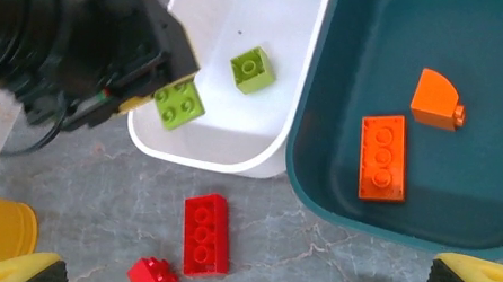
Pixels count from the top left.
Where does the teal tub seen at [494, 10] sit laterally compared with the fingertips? Close to 19.7 cm right.
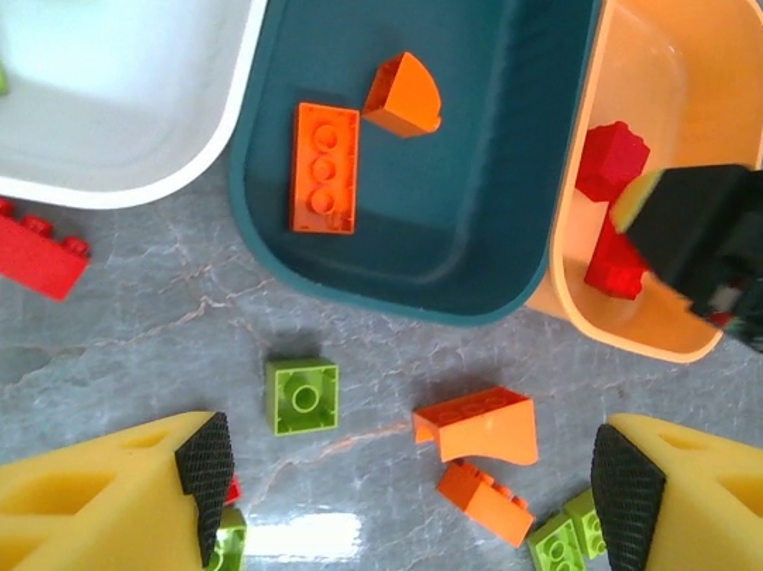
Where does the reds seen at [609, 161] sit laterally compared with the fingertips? Close to 12.1 cm right.
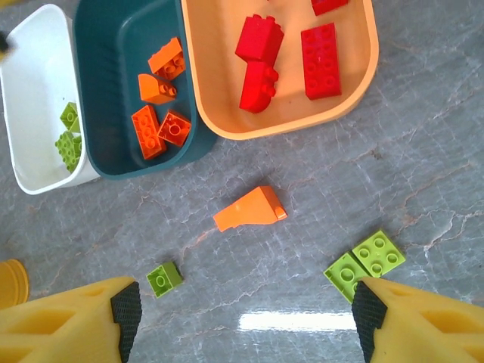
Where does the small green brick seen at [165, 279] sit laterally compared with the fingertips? Close to 9.8 cm left.
